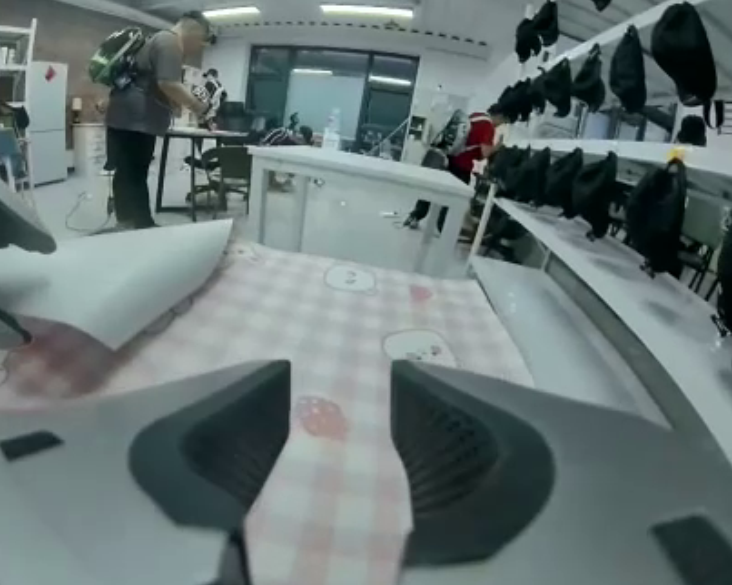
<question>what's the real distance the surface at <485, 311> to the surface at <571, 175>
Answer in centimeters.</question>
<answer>79.7</answer>
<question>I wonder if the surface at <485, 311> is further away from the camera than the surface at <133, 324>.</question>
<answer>yes</answer>
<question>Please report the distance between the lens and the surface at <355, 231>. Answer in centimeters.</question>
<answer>248.7</answer>
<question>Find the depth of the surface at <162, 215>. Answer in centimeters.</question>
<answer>187.7</answer>
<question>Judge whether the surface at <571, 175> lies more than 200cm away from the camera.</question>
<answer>no</answer>
